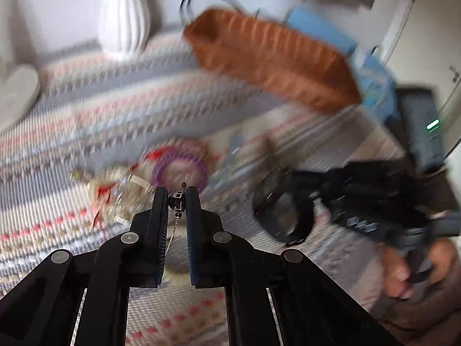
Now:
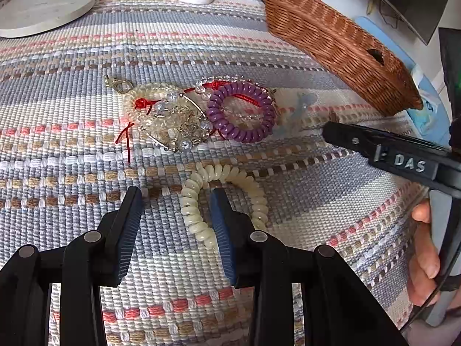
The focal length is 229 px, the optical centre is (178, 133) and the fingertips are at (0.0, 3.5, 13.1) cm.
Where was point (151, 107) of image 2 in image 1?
[110, 191]
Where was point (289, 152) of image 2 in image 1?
[226, 196]
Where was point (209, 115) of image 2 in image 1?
[155, 186]
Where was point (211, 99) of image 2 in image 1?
[153, 172]
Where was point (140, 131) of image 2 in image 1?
[108, 214]
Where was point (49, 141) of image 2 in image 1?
[47, 236]
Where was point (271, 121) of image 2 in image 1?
[206, 175]
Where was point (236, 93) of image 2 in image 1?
[173, 159]
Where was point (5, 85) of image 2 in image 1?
out of view
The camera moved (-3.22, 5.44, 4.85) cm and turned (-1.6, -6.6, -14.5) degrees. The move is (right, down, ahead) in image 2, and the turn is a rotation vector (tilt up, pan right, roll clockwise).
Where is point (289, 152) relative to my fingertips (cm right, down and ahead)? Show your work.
Match in image 1: (226, 196)
Lens distortion: too large to triangulate
Depth ≈ 16.7 cm
Right of the camera ≈ 8.9 cm
Down from the camera ≈ 1.5 cm
Offset = (right, down, depth) - fingertips = (8.9, 1.5, 16.7) - (0.0, 3.5, 13.1) = (8.9, -2.0, 3.6) cm
Would closing now pinch that exact spot? no
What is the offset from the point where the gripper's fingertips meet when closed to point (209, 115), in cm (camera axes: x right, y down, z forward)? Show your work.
Match in image 1: (155, 186)
Lens distortion: small
With the camera's turn undone = (155, 186) rotated by (1.6, 6.6, 14.5) degrees = (170, 175)
Shift in y = 175 - 115 = 60 px
Pixels from centre = 175 - 133 = 42 px
Depth = (focal length · move down - pixels from centre · move ahead) / shift = (229 · 5.44 - 42 · 4.85) / 60 = (1245.76 - 203.7) / 60 = 1042.06 / 60 = 17.4 cm
Right of the camera = (x - centre x) · depth / focal length = (209 - 178) · 17.4 / 229 = 2.4 cm
Down from the camera = (y - centre y) · depth / focal length = (115 - 133) · 17.4 / 229 = -1.4 cm
Offset = (right, down, depth) - fingertips = (2.4, -1.4, 17.4) - (0.0, 3.5, 13.1) = (2.4, -4.9, 4.3) cm
Would closing now pinch that exact spot? no
